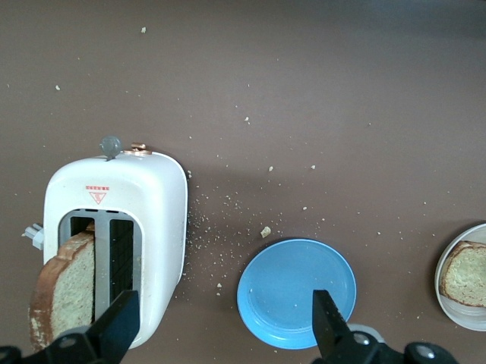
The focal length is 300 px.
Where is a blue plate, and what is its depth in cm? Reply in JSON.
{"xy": [279, 280], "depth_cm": 49.8}
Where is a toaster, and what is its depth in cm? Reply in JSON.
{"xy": [130, 191], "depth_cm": 30.7}
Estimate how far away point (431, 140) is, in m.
0.47
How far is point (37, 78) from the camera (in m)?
0.43
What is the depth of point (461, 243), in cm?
49.0
